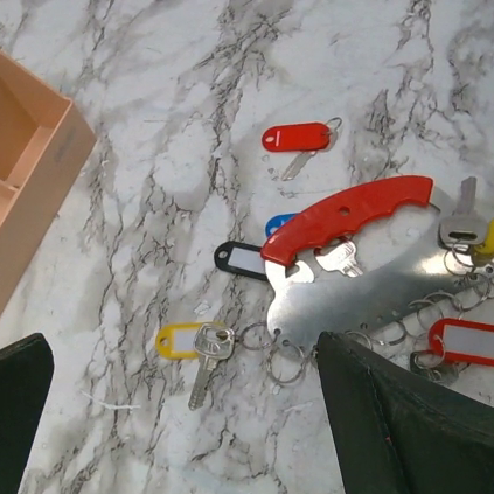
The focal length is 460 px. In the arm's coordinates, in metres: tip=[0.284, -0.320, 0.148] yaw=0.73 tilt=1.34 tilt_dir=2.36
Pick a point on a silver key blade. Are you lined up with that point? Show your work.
Silver key blade: pixel (304, 157)
Where the gripper would land if lowered vertically: (245, 416)
Gap right in the picture ≈ 0.051 m
Gap up in the picture ≈ 0.176 m
Picture right, in the arm's axes = (cos(yaw), sin(yaw)) = (cos(0.73), sin(0.73)) = (0.745, 0.667)
Picture up, in the arm's axes = (-sin(yaw), cos(yaw)) = (-0.667, 0.745)
Move = gap right × picture right + gap up × picture up = 0.051 × (0.745, 0.667) + 0.176 × (-0.667, 0.745) = (-0.079, 0.165) m
Target = tip + move = (0.284, -0.320) + (-0.079, 0.165) = (0.205, -0.155) m
Length of the move = √((-0.079)² + 0.165²) = 0.183 m
Lined up (within 0.02 m)? 0.183 ≥ 0.02, so no
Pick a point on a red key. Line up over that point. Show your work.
Red key: pixel (454, 339)
Where the gripper would land if lowered vertically: (245, 416)
Gap right in the picture ≈ 0.119 m
Gap up in the picture ≈ 0.033 m
Picture right, in the arm's axes = (cos(yaw), sin(yaw)) = (cos(0.73), sin(0.73)) = (0.745, 0.667)
Picture up, in the arm's axes = (-sin(yaw), cos(yaw)) = (-0.667, 0.745)
Move = gap right × picture right + gap up × picture up = 0.119 × (0.745, 0.667) + 0.033 × (-0.667, 0.745) = (0.067, 0.104) m
Target = tip + move = (0.284, -0.320) + (0.067, 0.104) = (0.351, -0.216) m
Length of the move = √(0.067² + 0.104²) = 0.124 m
Lined up before the move (within 0.02 m)? 0.124 ≥ 0.02, so no
